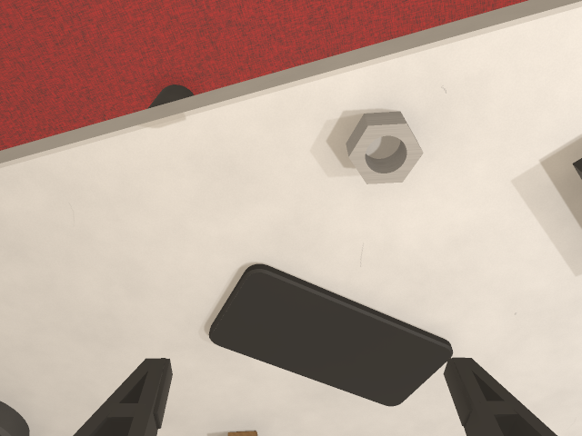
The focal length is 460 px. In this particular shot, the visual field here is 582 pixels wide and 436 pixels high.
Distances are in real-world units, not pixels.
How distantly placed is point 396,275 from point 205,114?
15.4 cm

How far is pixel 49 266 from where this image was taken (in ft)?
0.970

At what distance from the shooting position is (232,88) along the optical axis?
25.1 centimetres

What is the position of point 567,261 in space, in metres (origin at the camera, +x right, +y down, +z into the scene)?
(0.172, 0.027, 0.287)

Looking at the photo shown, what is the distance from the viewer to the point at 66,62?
999 millimetres

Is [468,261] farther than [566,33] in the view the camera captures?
Yes

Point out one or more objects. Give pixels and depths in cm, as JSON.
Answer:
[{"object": "phone", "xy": [326, 337], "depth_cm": 31.6}, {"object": "nut", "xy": [388, 164], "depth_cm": 24.3}]

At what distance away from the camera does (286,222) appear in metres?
0.275

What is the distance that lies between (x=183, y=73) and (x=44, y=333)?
2.588 feet

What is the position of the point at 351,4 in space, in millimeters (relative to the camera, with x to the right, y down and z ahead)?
(121, -429, 928)

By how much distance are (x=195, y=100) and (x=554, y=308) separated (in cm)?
26.6

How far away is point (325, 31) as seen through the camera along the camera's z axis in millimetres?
957

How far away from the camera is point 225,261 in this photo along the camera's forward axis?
291 millimetres

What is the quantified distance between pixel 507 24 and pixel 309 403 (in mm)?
297

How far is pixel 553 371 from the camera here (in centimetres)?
34.4

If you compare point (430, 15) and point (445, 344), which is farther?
point (430, 15)

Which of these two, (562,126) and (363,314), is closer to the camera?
(562,126)

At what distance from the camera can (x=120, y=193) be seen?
0.265 metres
